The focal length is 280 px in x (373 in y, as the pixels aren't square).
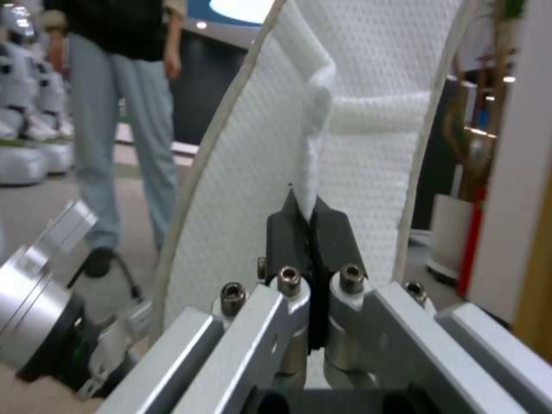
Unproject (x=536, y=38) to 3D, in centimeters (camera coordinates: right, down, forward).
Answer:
(136.7, -66.4, 144.5)

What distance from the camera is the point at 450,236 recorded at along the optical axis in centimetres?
196.4

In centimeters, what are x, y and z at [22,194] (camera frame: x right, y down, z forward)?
(-210.9, -7.7, 227.0)

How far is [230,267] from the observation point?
168 millimetres

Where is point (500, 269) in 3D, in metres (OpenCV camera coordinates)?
(1.230, 0.260, 1.504)

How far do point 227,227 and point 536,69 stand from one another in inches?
77.02

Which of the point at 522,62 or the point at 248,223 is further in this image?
the point at 522,62

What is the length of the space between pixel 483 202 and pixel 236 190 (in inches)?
81.47

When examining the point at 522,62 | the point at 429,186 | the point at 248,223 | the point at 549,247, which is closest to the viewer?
the point at 248,223

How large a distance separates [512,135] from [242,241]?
1906 mm

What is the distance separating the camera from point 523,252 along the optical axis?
140.6cm

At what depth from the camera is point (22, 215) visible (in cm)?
184.8

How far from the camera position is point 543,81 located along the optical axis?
4.606ft

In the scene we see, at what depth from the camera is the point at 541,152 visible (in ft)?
4.52

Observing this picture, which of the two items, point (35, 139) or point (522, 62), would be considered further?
point (35, 139)

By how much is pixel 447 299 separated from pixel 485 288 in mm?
227

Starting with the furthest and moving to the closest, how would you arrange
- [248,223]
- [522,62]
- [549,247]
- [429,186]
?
1. [429,186]
2. [522,62]
3. [549,247]
4. [248,223]

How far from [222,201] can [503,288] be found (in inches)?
72.90

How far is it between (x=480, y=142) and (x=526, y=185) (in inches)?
24.39

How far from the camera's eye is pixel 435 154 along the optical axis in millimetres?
2666

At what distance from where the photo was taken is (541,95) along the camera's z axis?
4.600 ft

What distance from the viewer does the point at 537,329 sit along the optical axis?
89.0 centimetres
